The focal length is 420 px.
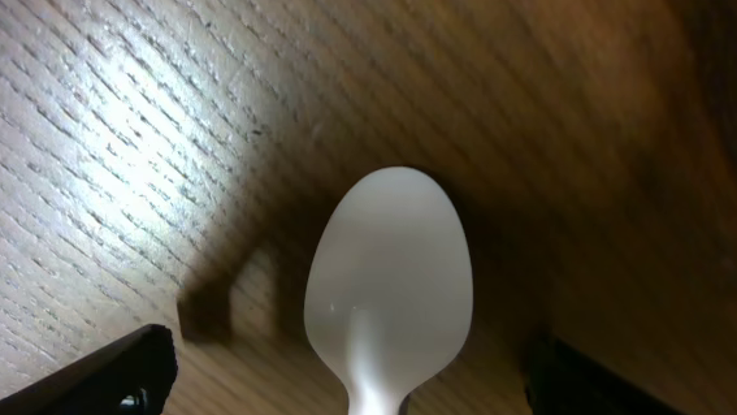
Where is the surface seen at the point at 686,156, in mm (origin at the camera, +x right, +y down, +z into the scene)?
(58, -9, 79)

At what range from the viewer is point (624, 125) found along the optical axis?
0.077 metres

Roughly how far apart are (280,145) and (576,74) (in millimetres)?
54

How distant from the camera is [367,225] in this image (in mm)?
77

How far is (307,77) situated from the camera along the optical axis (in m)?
0.075

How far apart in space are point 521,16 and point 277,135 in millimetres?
47

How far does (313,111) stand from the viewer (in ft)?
0.255

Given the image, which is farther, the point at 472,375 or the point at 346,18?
the point at 472,375

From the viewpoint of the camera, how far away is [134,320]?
100mm

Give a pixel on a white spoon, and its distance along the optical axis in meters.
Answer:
(382,295), 0.079 meters

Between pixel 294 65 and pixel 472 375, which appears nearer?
pixel 294 65

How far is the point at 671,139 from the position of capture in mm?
78

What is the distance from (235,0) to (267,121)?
21 millimetres

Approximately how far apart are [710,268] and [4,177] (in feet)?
0.486

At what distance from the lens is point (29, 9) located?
7.2 cm

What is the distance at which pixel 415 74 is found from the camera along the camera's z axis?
0.075m

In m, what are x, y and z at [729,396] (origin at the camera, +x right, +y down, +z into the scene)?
(0.084, 0.044, 0.102)

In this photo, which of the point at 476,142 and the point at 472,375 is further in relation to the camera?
the point at 472,375
